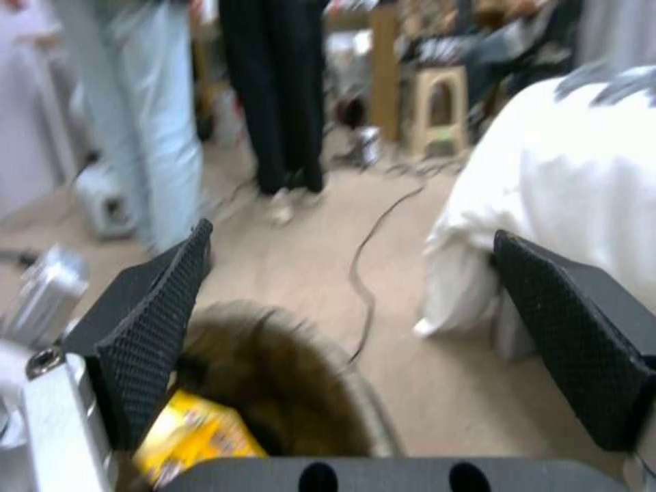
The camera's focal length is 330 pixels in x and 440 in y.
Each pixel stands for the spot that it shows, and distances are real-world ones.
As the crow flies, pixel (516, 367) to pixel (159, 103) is 1.21 metres.
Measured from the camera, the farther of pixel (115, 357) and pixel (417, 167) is pixel (417, 167).
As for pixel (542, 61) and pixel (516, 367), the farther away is pixel (542, 61).
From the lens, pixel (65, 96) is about 2.36 metres away.
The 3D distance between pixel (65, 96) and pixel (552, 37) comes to 3.16 metres.
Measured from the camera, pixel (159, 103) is 1.09 metres away.
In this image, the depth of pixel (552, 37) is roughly 1.83 metres.
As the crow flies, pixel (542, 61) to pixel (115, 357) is 2.39 metres.
